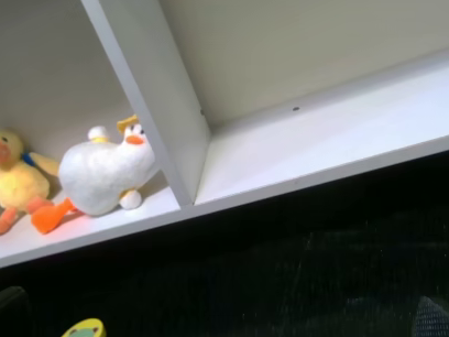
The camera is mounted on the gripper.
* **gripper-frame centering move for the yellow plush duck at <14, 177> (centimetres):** 24.2 left; 12.6 down
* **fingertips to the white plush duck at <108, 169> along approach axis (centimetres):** 24.4
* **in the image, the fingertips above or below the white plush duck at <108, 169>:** below
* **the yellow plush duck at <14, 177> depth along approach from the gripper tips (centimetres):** 32.8
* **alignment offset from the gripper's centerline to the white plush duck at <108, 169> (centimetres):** 9.6 left; 7.3 down
